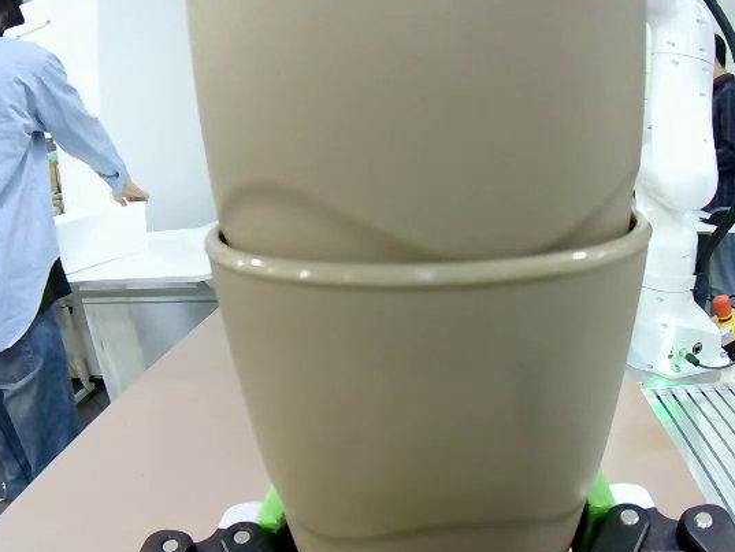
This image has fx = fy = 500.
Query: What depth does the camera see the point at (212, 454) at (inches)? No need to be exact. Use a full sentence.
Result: The point at (212, 454) has a depth from the camera of 17 in.
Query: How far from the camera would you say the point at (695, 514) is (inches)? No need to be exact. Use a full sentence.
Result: Relative to the camera, the point at (695, 514) sits at a depth of 3 in.
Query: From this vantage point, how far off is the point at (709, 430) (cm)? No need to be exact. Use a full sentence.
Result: The estimated depth of the point at (709, 430) from the camera is 59 cm.
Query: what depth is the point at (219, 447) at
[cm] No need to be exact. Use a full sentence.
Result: Seen from the camera, the point at (219, 447) lies at a depth of 44 cm.
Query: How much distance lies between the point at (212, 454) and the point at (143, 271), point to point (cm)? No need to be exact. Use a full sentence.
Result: From the point at (212, 454) to the point at (143, 271) it is 87 cm.
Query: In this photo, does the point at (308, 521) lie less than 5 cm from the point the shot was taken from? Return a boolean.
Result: False
